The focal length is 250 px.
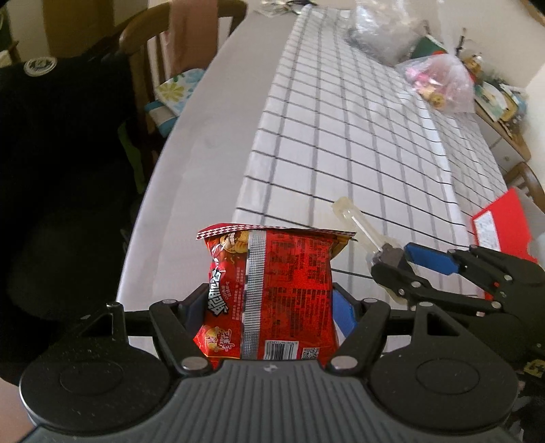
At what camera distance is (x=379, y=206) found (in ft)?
0.940

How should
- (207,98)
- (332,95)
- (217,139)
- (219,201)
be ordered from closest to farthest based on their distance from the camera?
(219,201) < (217,139) < (207,98) < (332,95)

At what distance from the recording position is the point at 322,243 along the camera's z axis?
0.144 m

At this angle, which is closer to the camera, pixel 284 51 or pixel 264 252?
pixel 264 252

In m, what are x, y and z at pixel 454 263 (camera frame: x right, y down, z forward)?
(0.154, 0.030, 0.170)

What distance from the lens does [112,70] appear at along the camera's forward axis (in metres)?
0.376

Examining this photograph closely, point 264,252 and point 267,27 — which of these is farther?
point 267,27

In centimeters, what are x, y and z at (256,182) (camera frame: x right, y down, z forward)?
(-1.3, -4.5, 25.5)

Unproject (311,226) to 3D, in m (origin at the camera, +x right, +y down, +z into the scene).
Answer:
(0.041, -0.001, 0.245)

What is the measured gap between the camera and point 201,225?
0.221 meters

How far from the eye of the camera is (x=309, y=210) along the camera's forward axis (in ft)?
0.837

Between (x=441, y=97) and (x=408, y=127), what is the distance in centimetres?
24.8

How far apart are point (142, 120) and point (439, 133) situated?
2.428ft

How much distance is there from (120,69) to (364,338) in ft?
1.943

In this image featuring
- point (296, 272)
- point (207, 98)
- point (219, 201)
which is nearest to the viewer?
point (296, 272)

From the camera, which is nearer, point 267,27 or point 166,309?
point 166,309

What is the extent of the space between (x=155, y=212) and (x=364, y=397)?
0.217 m

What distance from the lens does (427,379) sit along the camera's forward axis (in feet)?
0.152

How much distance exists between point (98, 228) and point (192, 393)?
1.389 ft

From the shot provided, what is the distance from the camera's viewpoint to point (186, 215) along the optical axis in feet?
0.727

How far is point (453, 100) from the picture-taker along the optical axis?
471 mm

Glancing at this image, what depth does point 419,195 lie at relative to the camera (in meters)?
0.321

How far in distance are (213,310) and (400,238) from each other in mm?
238
